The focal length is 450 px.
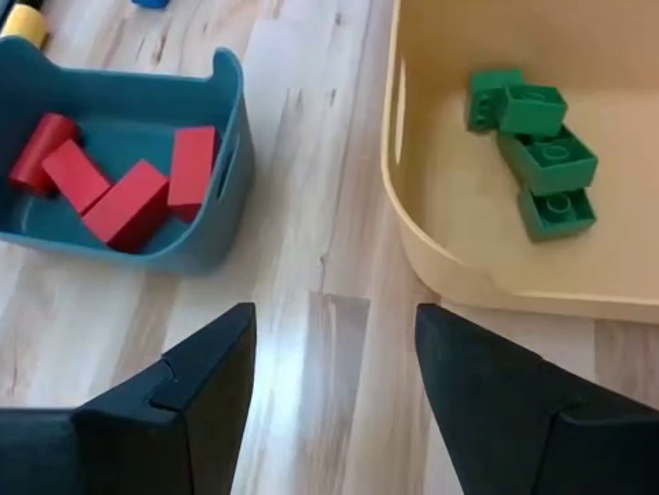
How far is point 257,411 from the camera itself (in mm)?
270

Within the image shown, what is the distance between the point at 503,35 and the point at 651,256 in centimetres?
16.0

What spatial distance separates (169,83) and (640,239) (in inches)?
12.67

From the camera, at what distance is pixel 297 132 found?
0.34 metres

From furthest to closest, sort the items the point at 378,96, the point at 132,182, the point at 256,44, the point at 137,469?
1. the point at 256,44
2. the point at 378,96
3. the point at 132,182
4. the point at 137,469

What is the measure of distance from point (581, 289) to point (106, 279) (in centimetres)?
31.3

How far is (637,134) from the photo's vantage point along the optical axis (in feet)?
1.00

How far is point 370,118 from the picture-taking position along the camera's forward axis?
33.6cm

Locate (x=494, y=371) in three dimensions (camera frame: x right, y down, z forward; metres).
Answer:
(0.026, 0.020, 0.073)

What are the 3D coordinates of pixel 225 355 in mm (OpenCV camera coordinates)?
(-18, 19, 77)

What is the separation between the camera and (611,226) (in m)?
0.29

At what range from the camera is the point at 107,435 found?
0.04 meters

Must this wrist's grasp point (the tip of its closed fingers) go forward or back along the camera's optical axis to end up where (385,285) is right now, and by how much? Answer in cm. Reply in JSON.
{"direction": "forward", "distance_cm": 18.1}

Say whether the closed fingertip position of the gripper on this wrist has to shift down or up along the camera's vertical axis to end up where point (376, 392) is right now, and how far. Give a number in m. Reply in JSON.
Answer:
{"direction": "down", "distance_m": 0.067}

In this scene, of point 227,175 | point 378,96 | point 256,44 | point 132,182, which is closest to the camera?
point 227,175

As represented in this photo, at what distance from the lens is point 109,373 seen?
0.937 feet

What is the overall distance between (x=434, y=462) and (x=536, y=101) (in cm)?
21.2

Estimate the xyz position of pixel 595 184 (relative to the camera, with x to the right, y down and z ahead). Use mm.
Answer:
(170, -40, 297)

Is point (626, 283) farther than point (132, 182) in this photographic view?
No

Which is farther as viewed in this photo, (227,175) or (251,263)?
(251,263)

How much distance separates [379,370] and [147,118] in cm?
25.6

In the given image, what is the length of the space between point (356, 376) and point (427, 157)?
0.512 ft

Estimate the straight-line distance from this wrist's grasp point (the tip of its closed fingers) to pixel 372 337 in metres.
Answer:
0.18

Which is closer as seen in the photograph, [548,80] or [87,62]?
[548,80]

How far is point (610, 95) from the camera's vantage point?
311 mm

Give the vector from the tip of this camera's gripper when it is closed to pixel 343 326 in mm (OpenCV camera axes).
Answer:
(7, 30, 174)

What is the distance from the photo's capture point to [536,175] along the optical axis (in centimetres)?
26.3
